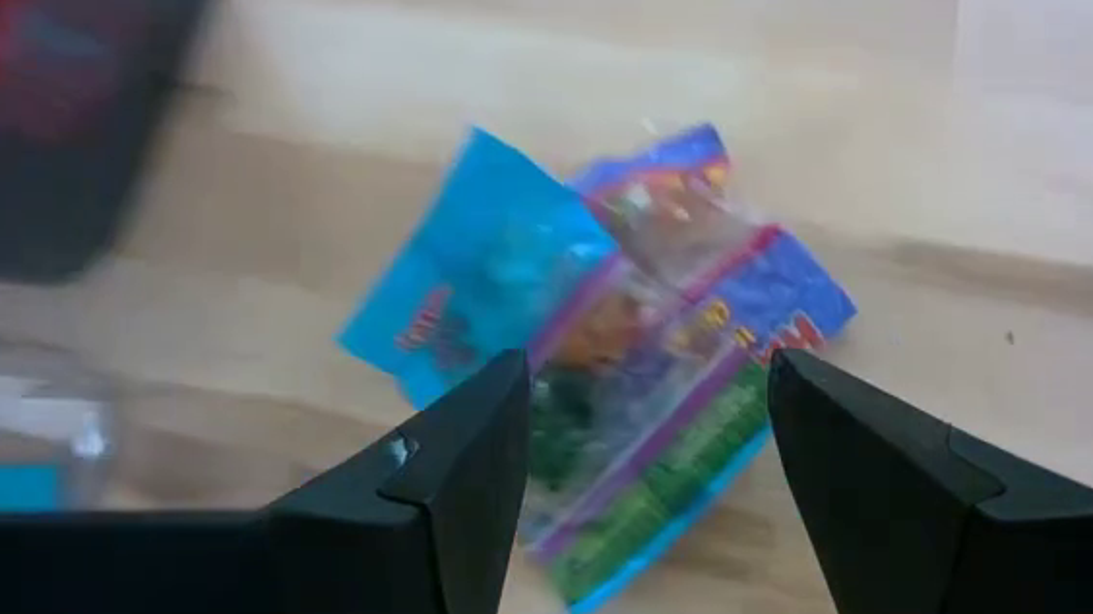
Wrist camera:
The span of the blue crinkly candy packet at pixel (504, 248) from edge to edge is 1.5in.
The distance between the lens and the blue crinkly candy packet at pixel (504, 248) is 5.9in.
